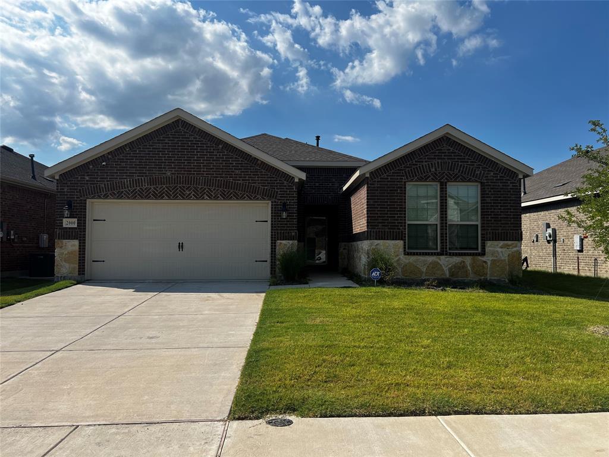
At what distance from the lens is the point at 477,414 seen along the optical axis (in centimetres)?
351

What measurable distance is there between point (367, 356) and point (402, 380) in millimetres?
731

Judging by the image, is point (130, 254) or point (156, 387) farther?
point (130, 254)

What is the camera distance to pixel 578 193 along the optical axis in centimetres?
727

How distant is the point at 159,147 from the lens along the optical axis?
1209 cm

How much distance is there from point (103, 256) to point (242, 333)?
7.80 meters

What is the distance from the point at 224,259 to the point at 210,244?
23.9 inches

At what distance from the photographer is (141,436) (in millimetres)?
3213

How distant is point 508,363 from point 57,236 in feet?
38.9

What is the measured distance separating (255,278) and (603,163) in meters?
8.78

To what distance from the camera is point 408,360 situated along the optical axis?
4656mm

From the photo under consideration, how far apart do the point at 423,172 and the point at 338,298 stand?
4780mm

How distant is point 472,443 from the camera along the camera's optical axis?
3064 mm

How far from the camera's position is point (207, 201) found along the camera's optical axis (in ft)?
39.8

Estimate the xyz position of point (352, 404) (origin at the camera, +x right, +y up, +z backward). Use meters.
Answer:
(0.42, -1.52, -3.60)

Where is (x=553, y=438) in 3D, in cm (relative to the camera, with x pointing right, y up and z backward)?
(189, -159, -314)

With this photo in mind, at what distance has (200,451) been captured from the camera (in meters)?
2.98

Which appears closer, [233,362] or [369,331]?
[233,362]

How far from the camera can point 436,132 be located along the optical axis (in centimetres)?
1127

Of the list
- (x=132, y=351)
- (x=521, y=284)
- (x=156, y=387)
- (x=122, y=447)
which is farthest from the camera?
(x=521, y=284)

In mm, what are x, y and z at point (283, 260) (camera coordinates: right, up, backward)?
(-587, -884, -11539)

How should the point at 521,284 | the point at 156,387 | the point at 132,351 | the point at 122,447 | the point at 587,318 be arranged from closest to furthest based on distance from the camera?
the point at 122,447, the point at 156,387, the point at 132,351, the point at 587,318, the point at 521,284

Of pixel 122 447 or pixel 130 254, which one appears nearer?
pixel 122 447
